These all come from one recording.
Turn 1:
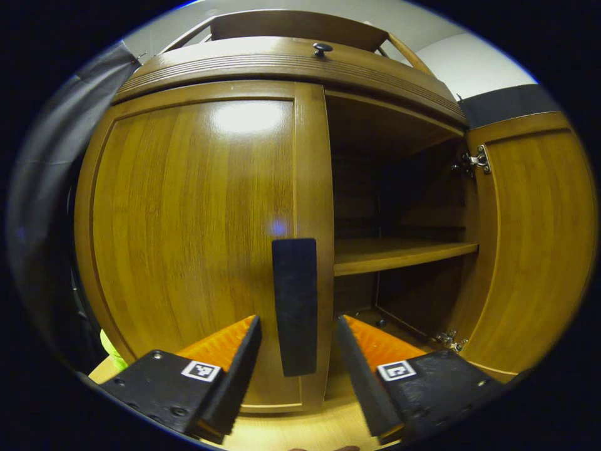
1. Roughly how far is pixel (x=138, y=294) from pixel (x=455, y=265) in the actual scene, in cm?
Roughly 43.1 centimetres in a straight line.
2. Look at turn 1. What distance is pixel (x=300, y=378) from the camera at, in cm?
That's 15.4 centimetres.
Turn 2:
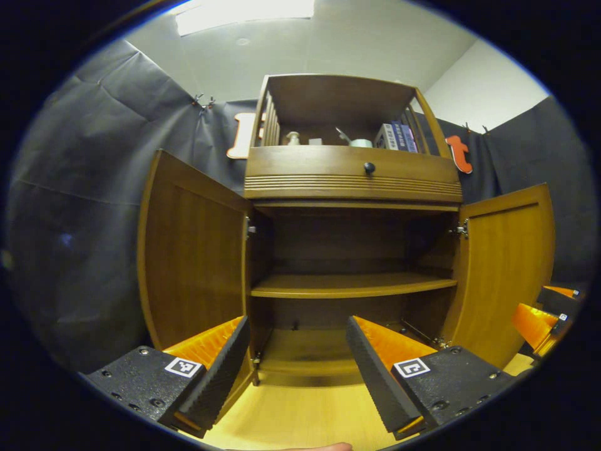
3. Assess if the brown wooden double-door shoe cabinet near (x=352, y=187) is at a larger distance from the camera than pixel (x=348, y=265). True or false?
false
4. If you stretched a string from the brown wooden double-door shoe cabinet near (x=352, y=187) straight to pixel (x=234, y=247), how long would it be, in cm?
roughly 26.2 centimetres
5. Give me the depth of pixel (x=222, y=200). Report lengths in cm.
It's roughly 31.3 centimetres from the lens.
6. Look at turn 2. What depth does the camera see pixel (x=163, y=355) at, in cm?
6.0 centimetres or so.
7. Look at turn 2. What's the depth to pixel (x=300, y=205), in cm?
Roughly 38.2 centimetres from the viewpoint.
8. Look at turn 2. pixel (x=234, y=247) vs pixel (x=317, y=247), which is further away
I think pixel (x=317, y=247).
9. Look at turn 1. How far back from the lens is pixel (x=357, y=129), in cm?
I'd say 27.4 centimetres.
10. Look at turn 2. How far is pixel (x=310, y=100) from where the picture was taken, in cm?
I'd estimate 61.5 centimetres.
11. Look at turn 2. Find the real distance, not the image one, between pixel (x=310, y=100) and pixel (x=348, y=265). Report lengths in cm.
~71.4 centimetres
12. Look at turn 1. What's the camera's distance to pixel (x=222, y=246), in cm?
That's 14.3 centimetres.
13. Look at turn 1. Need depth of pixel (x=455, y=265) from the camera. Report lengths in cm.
Pixel (x=455, y=265) sits about 26.0 centimetres away.
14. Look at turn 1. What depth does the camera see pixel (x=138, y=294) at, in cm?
It's 12.4 centimetres away.
